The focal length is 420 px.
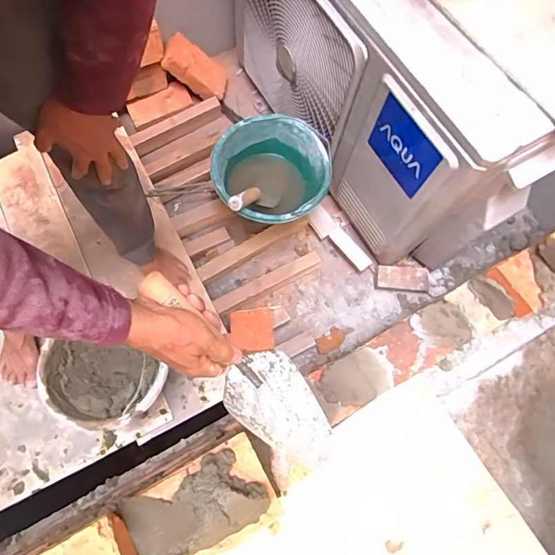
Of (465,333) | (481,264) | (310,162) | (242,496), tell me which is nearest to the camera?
(242,496)

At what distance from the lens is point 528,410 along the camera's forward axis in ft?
3.241

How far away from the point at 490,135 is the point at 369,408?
22.64 inches

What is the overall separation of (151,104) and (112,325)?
103.6 cm

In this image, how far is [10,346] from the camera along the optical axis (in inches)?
35.60

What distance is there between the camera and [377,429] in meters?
0.914

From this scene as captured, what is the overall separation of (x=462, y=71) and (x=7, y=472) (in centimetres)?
116.9

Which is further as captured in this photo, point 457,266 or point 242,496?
point 457,266

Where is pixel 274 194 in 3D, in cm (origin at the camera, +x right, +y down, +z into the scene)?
(-1.3, -21.3, 107.9)

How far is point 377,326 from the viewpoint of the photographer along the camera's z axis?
44.05 inches

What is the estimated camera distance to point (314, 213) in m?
1.189

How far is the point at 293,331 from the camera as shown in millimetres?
1097

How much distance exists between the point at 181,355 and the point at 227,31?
1.124m

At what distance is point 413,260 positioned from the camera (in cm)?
116.0

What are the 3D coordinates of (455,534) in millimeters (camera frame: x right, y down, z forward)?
(334, 490, 845)

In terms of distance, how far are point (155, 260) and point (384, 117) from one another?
0.596 metres

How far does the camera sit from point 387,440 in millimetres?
906

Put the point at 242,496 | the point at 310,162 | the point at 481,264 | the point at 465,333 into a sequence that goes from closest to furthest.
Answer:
the point at 242,496, the point at 465,333, the point at 310,162, the point at 481,264

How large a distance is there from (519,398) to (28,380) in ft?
3.638

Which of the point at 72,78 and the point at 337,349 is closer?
the point at 72,78

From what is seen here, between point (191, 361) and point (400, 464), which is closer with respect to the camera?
point (191, 361)

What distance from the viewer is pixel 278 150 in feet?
3.537

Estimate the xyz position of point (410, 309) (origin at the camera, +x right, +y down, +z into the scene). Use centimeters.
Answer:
(34.8, 8.4, 116.3)
